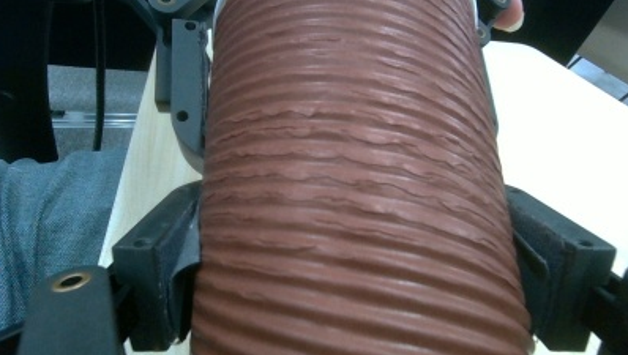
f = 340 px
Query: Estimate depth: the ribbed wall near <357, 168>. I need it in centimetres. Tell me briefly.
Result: From the viewpoint of this photo, the ribbed wall near <357, 168> is 5.5 centimetres away.
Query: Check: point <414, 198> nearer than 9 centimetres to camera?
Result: yes
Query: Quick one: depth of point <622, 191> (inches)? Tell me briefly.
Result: The z-distance from the camera to point <622, 191> is 12.0 inches.
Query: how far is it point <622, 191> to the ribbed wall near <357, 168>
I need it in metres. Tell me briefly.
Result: The straight-line distance between point <622, 191> and the ribbed wall near <357, 168> is 0.367 metres.
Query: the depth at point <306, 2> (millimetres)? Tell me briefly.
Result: The distance between the lens and point <306, 2> is 66 millimetres.
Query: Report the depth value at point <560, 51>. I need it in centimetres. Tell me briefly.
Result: Along the camera's viewing axis, point <560, 51> is 109.1 centimetres out.
